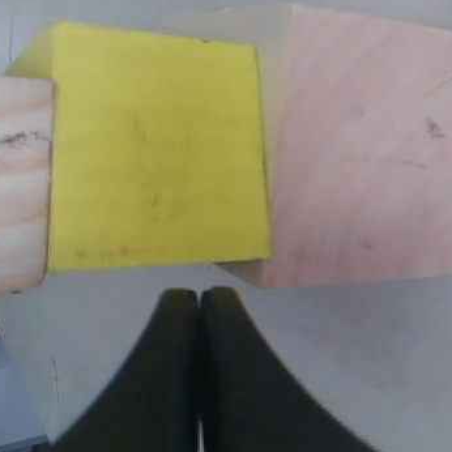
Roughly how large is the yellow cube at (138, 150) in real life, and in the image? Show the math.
Actual size ~ 5.8 cm
Opposite edges: (131, 32), (146, 264)
Size in pixels = sqrt((146 - 131)**2 + (264 - 32)**2) = 232 px
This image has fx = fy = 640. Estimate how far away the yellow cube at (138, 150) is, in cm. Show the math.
Distance from the camera = focal length * actual size / size in pixels = 640 * 5.8 / 232 = 16.0 cm
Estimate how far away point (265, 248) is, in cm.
17.6
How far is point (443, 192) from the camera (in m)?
0.208
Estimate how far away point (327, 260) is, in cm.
18.9
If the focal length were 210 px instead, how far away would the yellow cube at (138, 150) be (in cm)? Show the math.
Distance from the camera = focal length * actual size / size in pixels = 210 * 5.8 / 232 = 5.2 cm
